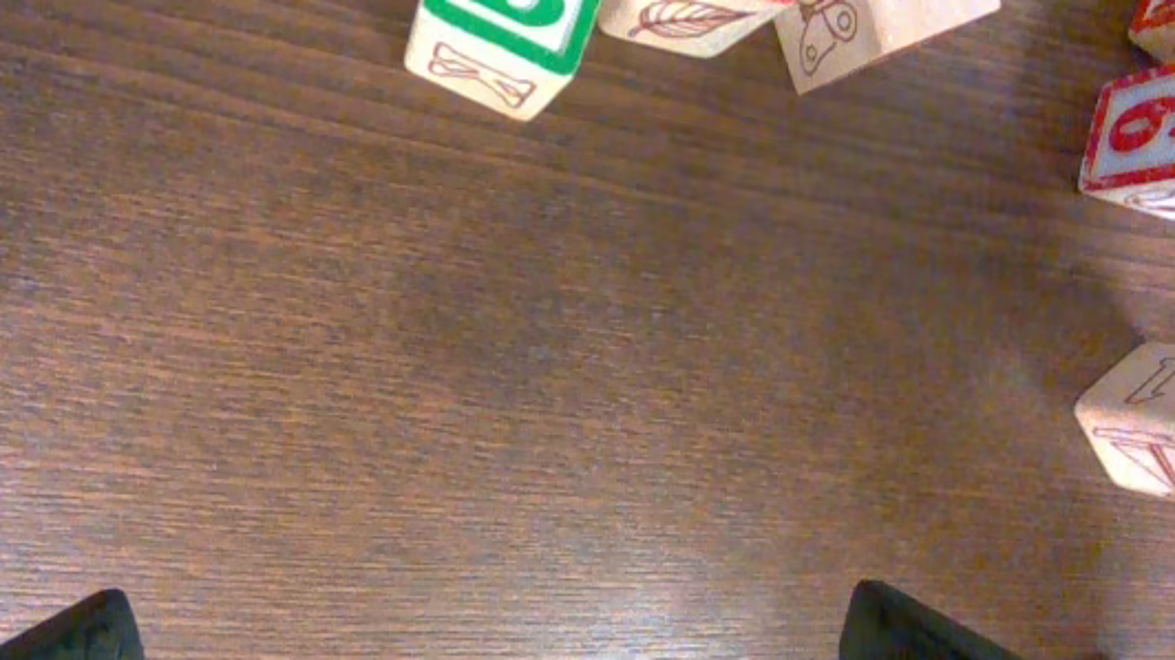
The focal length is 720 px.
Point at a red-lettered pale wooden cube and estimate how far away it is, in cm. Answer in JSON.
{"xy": [1140, 173], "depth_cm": 17.3}
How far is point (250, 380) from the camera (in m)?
0.150
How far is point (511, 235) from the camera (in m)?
0.159
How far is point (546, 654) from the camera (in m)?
0.169
